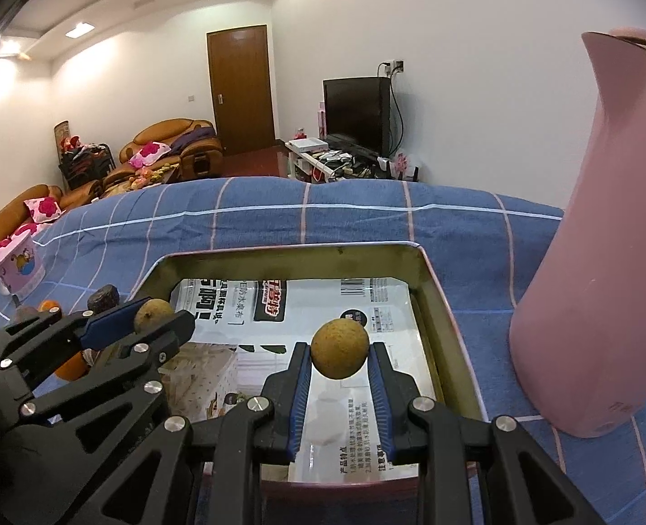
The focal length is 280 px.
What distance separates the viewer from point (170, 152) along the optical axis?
2.86m

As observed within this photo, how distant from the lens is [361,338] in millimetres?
112

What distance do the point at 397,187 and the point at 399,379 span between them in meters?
0.19

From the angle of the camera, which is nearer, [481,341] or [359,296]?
[481,341]

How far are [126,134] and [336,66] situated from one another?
3.26 meters

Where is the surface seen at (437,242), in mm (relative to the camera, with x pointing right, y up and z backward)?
(92, 17, -211)

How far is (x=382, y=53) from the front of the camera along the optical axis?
1.28 metres

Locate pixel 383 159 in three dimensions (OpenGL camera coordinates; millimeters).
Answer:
(299, 520, -1315)

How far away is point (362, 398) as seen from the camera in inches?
5.63

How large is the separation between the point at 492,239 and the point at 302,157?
1.85 metres

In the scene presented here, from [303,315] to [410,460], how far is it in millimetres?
145

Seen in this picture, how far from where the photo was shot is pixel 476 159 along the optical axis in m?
0.98

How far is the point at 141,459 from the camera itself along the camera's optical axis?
45 mm

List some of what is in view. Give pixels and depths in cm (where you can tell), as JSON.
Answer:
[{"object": "round tan rough-skinned fruit", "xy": [339, 349], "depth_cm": 10.8}, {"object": "tall pink cylindrical jug", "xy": [619, 239]}]

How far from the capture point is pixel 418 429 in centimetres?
6.4

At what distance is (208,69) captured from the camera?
10.160 feet

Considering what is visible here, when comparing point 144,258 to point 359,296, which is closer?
point 359,296

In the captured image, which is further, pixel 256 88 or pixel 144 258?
pixel 256 88
